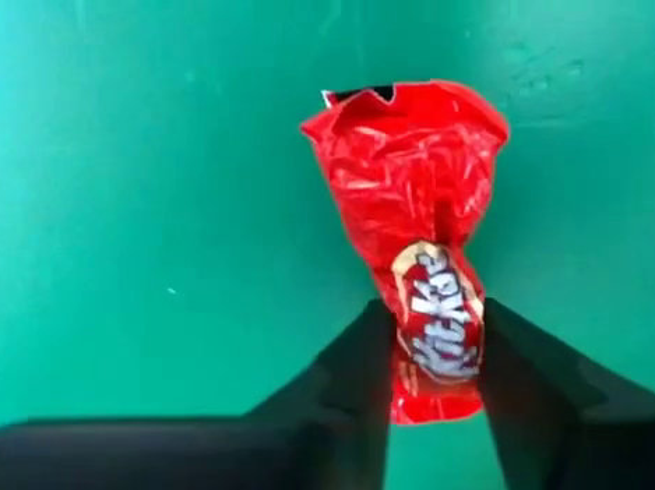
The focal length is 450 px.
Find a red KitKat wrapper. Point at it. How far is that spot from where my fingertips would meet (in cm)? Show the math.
Where the fingertips would meet: at (427, 327), depth ≈ 10.9 cm
Red KitKat wrapper: at (408, 138), depth ≈ 8.0 cm
Forward = object depth - fingertip depth = 8.0 - 10.9 = -2.9 cm
Right of the fingertips ≈ -0.6 cm
Down from the fingertips ≈ -3.8 cm
Total distance = √(forward² + right² + down²) = √((-2.9)² + (-0.6)² + (-3.8)²) = 4.8 cm
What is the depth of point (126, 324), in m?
0.122
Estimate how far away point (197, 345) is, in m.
0.125
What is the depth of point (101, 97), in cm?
9.5
